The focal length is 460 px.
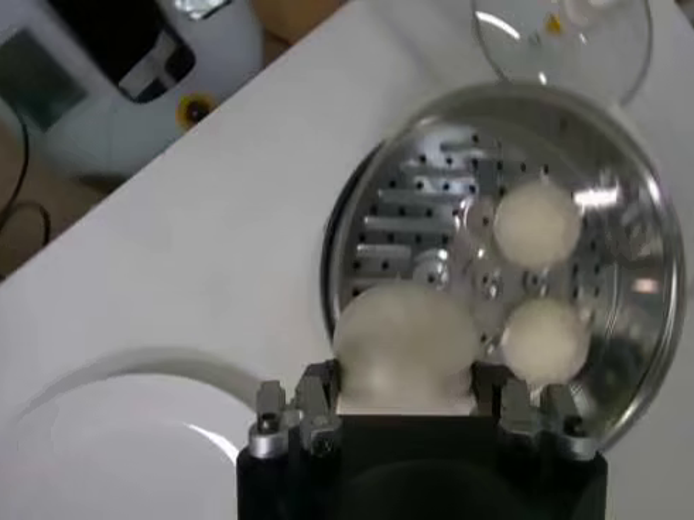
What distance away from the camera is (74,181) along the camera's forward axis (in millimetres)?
1144

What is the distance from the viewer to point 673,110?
650 mm

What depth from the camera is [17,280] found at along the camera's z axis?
46.7cm

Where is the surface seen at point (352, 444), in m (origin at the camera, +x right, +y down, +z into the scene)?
(0.002, 0.061, 0.152)

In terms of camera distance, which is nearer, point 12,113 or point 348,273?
point 348,273

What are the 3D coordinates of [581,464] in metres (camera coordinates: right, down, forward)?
(0.074, 0.064, 0.139)

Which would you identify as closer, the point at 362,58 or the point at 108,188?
the point at 362,58

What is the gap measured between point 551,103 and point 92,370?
48.9cm

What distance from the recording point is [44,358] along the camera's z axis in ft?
1.536

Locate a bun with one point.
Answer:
[403,339]

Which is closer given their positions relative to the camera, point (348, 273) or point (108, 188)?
point (348, 273)

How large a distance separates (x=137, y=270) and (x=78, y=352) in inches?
3.78

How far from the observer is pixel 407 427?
0.159 meters

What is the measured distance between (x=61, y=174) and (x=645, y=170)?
121.4 cm

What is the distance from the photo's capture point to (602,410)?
0.372m

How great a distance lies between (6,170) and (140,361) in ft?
3.019

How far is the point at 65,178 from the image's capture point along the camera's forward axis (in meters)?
1.142

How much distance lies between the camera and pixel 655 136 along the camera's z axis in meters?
0.641
